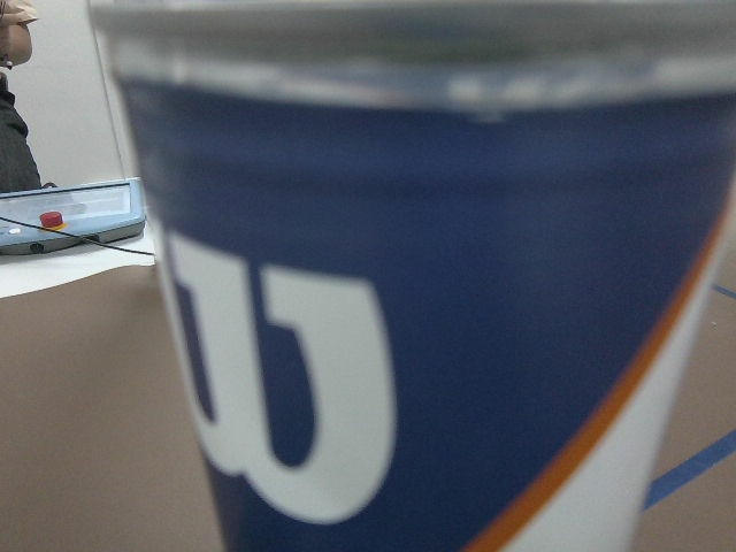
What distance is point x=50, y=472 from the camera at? Approximately 0.291 metres
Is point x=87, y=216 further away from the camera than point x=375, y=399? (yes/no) Yes
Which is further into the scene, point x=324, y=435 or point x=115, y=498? Point x=115, y=498
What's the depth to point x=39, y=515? Approximately 0.266 metres
